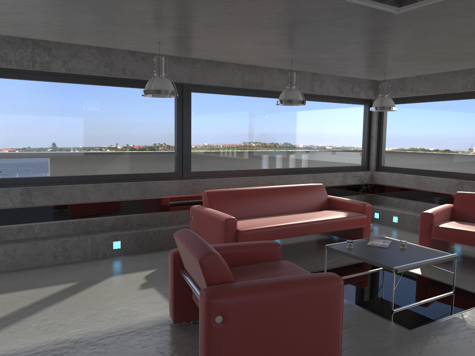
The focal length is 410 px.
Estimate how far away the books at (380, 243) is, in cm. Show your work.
Edges: (368, 241), (390, 244)
Physical span ≈ 25.3 cm
Span in pixels = √((390 − 368)² + (244 − 241)²) = 22 px
Depth = focal length × physical span ÷ span in pixels = 410 × 25.3 ÷ 22 = 471.5 cm
